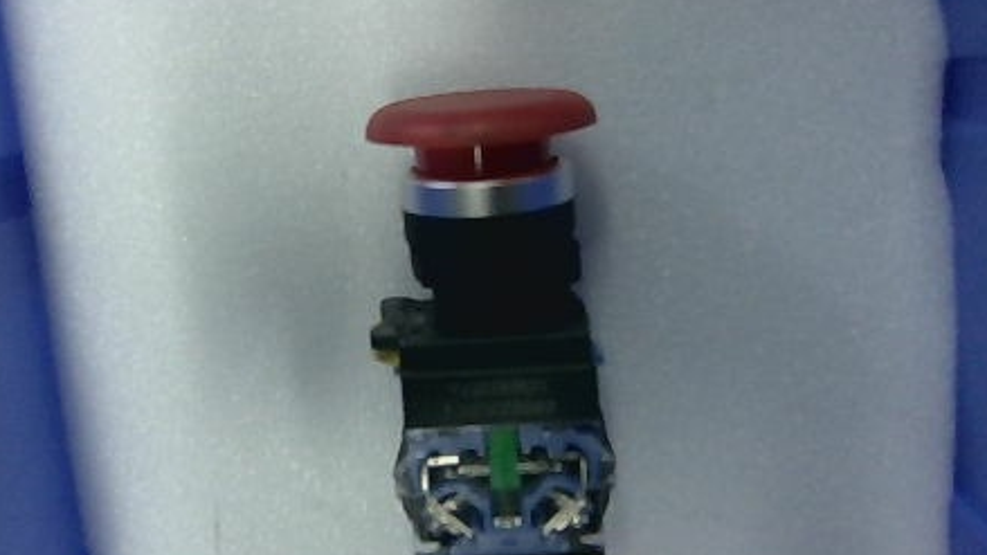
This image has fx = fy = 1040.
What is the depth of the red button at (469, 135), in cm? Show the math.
Real size ≈ 3.3 cm
Edge pixels: (370, 141), (576, 129)
Apparent size = √((576 - 370)² + (141 - 129)²) = 206 px
Distance = focal length × real size / apparent size = 1040 × 3.3 / 206 = 16.7 cm
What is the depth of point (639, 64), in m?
0.192
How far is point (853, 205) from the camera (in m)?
0.193
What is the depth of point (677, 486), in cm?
20.3
